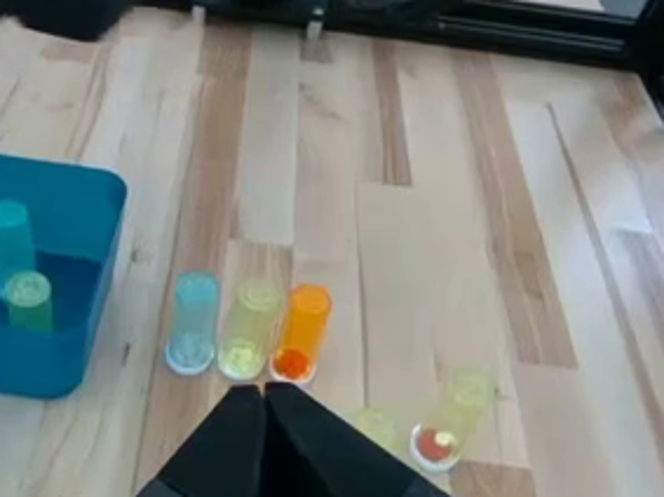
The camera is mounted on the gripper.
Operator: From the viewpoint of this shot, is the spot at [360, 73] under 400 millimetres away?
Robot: No
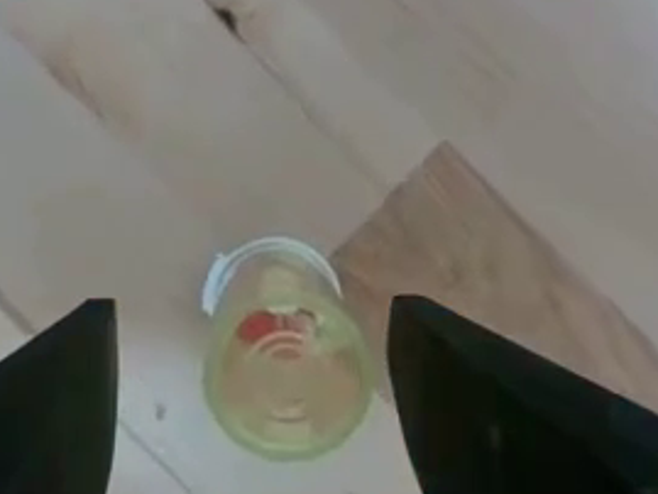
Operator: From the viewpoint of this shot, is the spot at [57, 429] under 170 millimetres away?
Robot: Yes
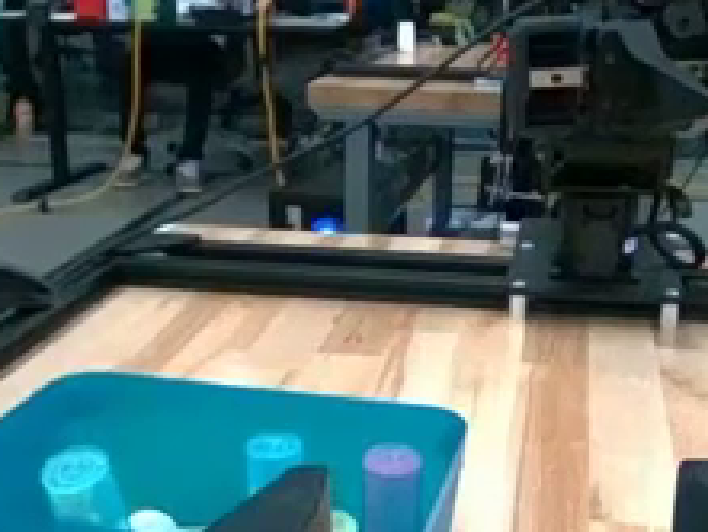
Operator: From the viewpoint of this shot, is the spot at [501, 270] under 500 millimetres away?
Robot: No
